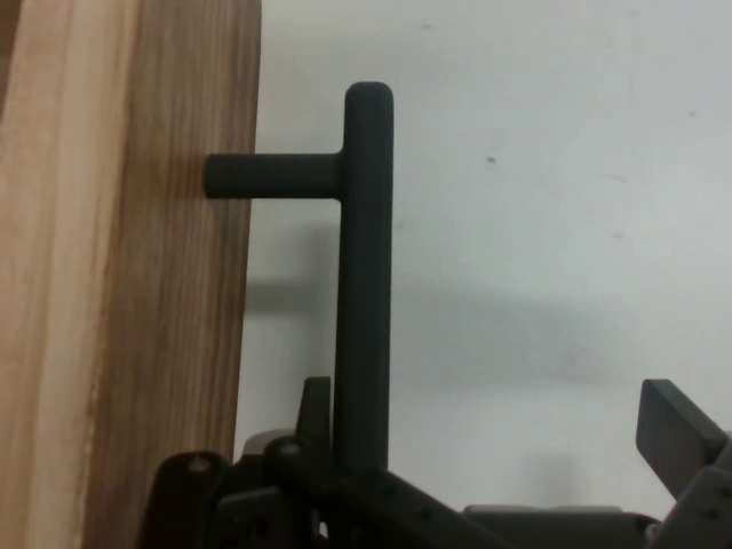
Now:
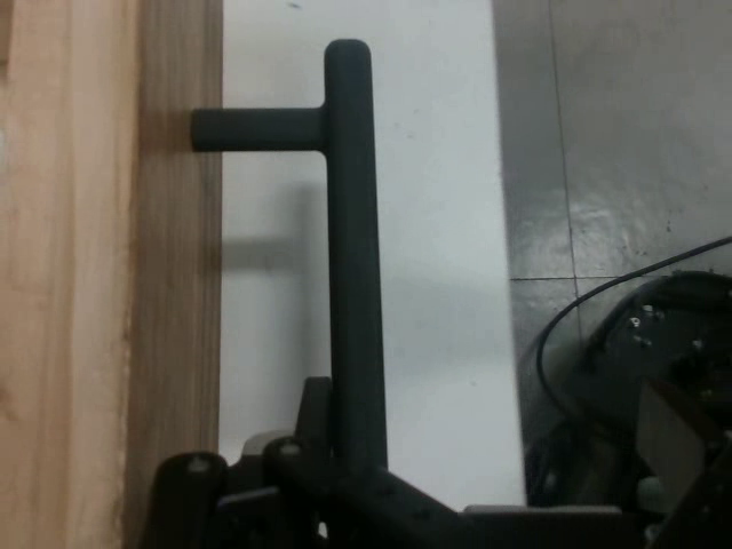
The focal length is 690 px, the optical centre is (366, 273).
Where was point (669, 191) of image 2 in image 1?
out of view
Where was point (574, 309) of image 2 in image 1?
out of view
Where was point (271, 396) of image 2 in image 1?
out of view
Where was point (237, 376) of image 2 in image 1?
out of view
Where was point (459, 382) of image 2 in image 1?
out of view
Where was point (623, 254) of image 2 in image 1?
out of view
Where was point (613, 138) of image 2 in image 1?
out of view
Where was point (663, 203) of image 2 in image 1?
out of view
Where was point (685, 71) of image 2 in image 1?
out of view
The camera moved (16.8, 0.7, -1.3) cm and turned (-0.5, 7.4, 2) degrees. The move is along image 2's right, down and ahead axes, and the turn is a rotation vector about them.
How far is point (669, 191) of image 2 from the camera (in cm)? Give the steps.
In image 1: out of view, so can't triangulate
Depth by eye ≈ 90.4 cm
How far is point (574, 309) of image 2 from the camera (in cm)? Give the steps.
In image 1: out of view, so can't triangulate
Depth by eye ≈ 85.1 cm
